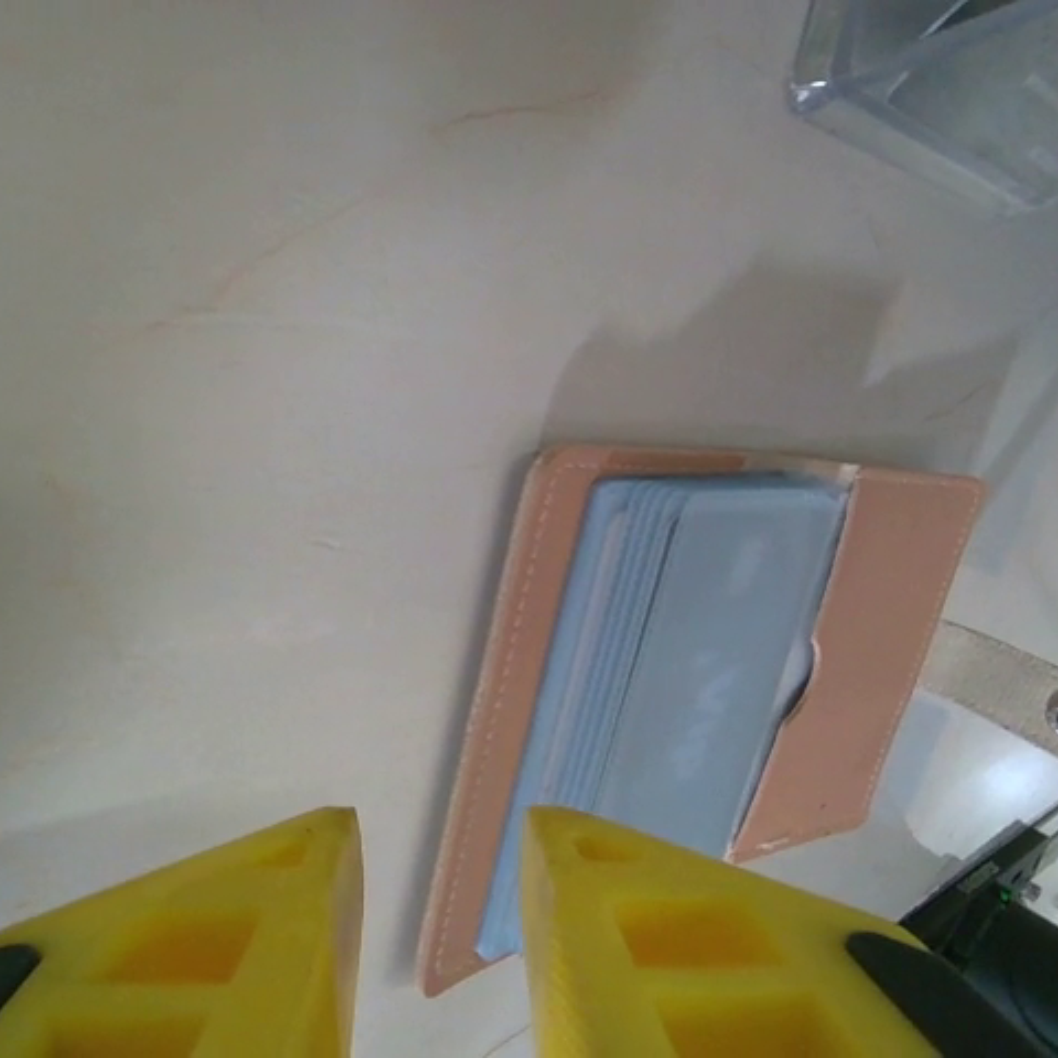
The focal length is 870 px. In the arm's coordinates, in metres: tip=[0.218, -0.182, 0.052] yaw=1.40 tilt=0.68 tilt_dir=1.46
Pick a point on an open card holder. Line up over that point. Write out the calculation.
Open card holder: pixel (889, 640)
Going straight down, the gripper lands at: (274, 700)
Gap right in the picture ≈ 0.166 m
Gap up in the picture ≈ -0.049 m (measured parallel to the ground, though from here the point appears above the landing spot)
Picture right, in the arm's axes = (cos(yaw), sin(yaw)) = (cos(1.40), sin(1.40)) = (0.170, 0.985)
Picture up, in the arm's axes = (-sin(yaw), cos(yaw)) = (-0.985, 0.170)
Move = gap right * picture right + gap up * picture up = 0.166 * (0.170, 0.985) + (-0.049) * (-0.985, 0.170) = (0.076, 0.155) m
Goal = tip + move = (0.218, -0.182) + (0.076, 0.155) = (0.294, -0.027) m
Length of the move = sqrt(0.076^2 + 0.155^2) = 0.173 m
Lined up before the move (within 0.02 m)? 0.173 >= 0.02, so no
